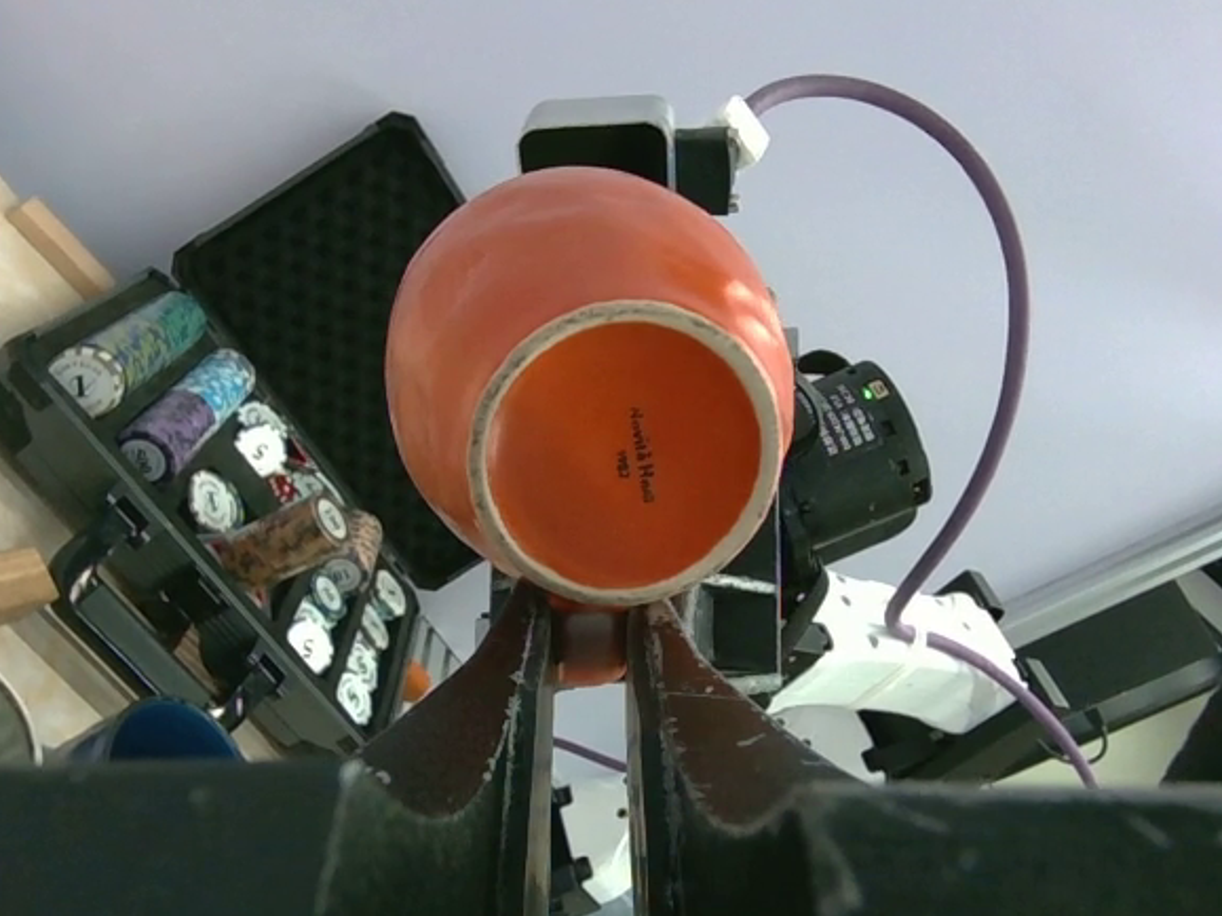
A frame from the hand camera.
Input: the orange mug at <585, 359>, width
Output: approx. 56mm
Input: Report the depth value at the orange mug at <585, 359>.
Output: approx. 112mm
